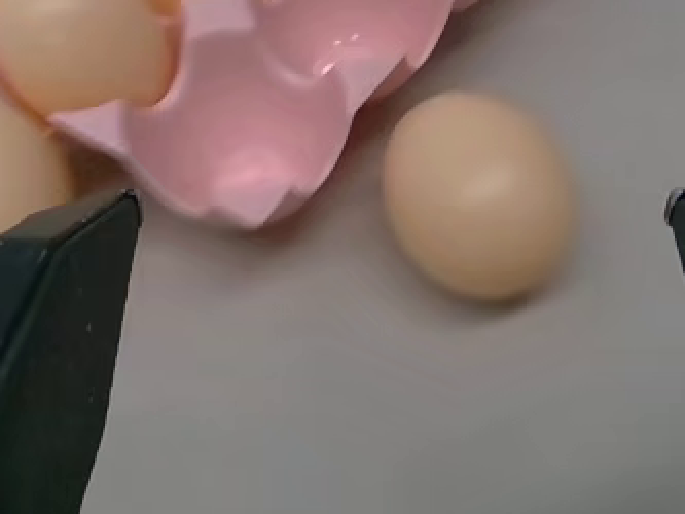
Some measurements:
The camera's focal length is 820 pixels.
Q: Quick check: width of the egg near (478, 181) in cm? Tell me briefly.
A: Just about 3.8 centimetres.
